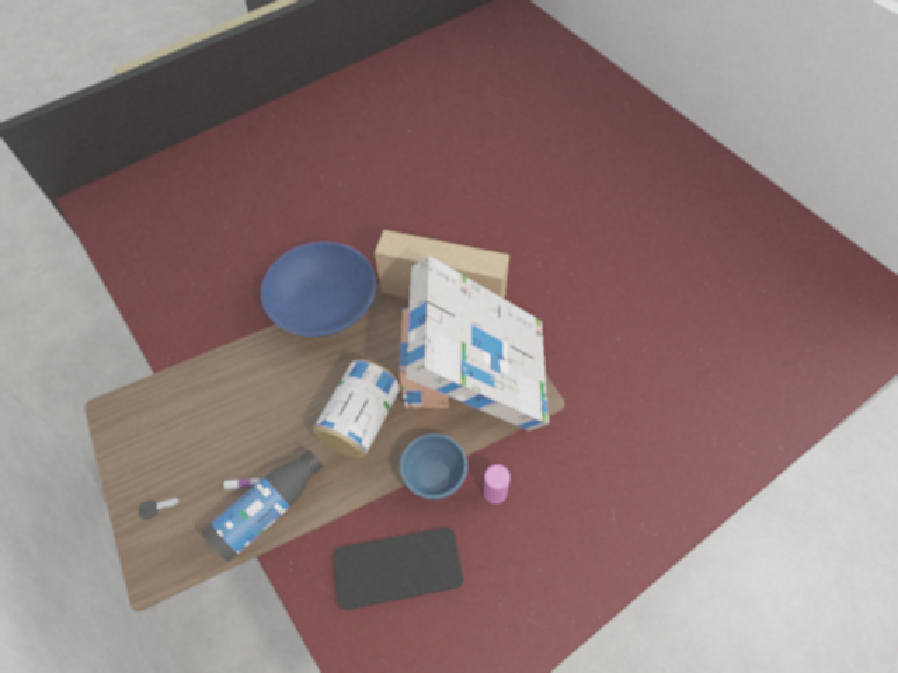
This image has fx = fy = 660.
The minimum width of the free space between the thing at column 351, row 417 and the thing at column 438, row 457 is 4.6 cm.
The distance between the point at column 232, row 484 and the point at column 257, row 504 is 7.1 cm.
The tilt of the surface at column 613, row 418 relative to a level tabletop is 0°.
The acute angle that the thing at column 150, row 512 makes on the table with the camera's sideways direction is 17°.
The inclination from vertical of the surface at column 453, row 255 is 90°.
